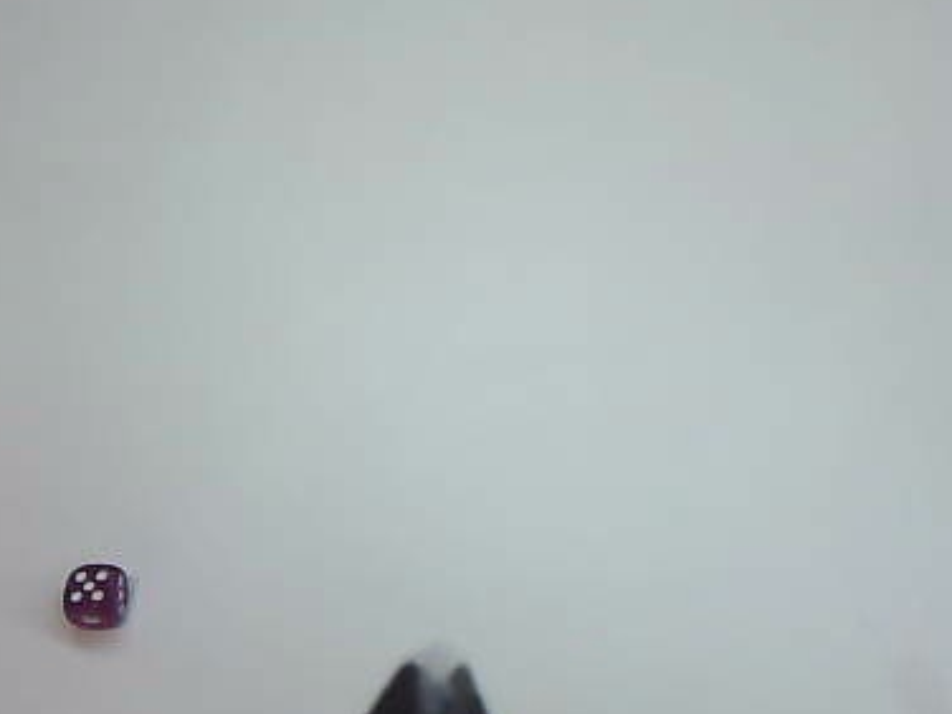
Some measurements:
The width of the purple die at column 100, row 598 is 1.6 cm.
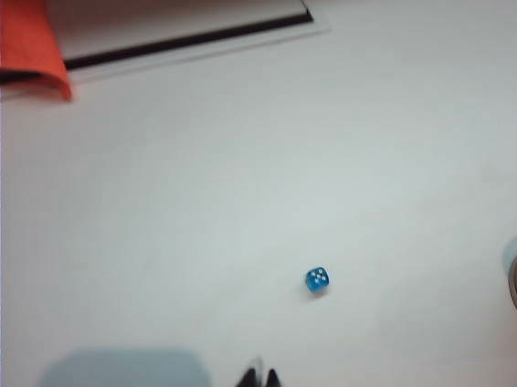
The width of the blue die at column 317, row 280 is 1.6 cm.
